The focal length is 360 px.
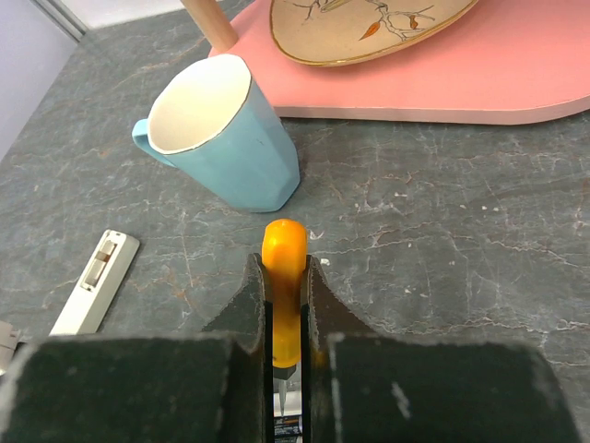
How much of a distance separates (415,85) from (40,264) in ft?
1.461

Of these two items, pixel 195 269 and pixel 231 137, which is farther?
pixel 195 269

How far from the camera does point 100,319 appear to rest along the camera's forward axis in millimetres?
337

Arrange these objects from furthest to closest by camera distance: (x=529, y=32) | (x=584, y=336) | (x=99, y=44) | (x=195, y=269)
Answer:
(x=99, y=44), (x=195, y=269), (x=529, y=32), (x=584, y=336)

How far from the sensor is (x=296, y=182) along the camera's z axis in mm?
300

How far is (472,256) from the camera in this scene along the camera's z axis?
0.234m

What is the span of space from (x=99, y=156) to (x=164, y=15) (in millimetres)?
271

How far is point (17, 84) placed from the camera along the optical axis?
647 mm

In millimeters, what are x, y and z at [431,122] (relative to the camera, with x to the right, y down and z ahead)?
(111, -80, 288)

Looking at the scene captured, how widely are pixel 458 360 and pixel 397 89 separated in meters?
0.281

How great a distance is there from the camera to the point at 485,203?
0.803 feet

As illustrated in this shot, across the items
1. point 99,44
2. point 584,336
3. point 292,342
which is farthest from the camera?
point 99,44

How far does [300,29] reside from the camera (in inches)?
13.30

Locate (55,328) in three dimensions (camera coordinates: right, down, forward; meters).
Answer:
(-0.221, 0.098, 0.331)

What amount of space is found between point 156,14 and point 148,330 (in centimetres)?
54.8

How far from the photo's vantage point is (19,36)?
64.4cm

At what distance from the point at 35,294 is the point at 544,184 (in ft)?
1.619

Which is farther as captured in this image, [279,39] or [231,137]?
[279,39]

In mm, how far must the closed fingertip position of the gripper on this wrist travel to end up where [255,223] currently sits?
171

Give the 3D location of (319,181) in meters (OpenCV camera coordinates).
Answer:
(0.022, -0.035, 0.308)

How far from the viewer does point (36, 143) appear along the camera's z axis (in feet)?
1.833

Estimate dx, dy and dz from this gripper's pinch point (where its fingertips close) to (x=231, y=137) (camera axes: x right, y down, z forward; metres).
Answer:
(-0.035, -0.070, 0.070)

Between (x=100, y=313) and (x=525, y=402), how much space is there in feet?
1.222

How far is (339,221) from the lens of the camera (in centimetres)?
28.4

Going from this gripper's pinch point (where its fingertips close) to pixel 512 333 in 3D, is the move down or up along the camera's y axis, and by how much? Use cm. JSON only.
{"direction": "down", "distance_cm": 4.6}

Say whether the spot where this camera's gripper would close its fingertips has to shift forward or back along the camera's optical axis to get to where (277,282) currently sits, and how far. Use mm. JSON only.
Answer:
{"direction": "back", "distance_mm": 23}

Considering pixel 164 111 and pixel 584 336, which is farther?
pixel 164 111
